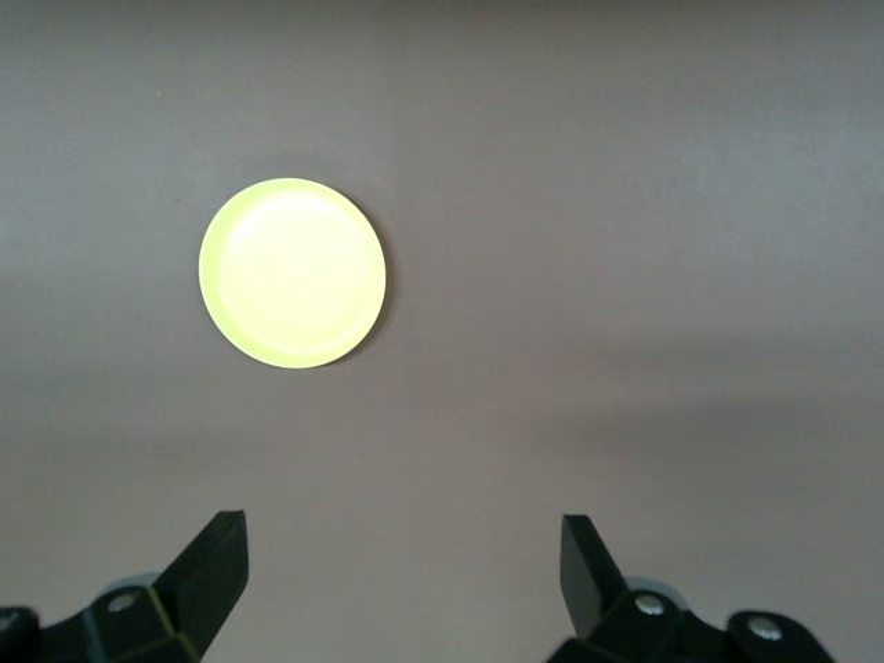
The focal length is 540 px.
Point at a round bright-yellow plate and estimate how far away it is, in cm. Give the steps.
Location: (293, 270)
Edges: (292, 178), (292, 368)
Span in the image = 368 - 178 = 190 px
Real span: about 18.4 cm
Depth = focal length * real span / span in the image = 540 * 18.4 / 190 = 52.3 cm
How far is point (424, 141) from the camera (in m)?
0.509
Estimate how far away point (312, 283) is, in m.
0.527
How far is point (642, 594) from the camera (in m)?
0.110
